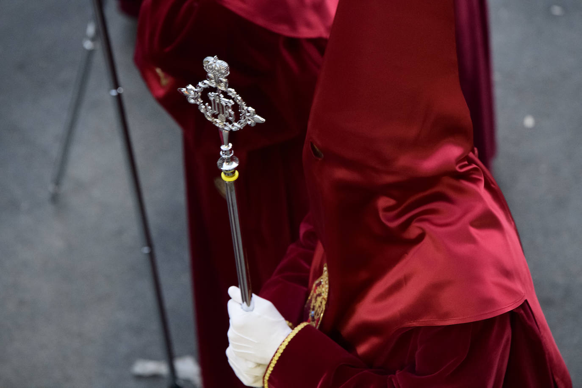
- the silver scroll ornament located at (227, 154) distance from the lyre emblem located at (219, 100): 6.6 cm
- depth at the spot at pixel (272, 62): 149.7 cm
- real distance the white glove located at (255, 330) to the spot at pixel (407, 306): 24.0 cm
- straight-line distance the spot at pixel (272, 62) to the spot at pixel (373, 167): 43.2 cm
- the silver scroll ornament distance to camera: 110.2 cm
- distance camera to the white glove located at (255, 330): 128.4 cm
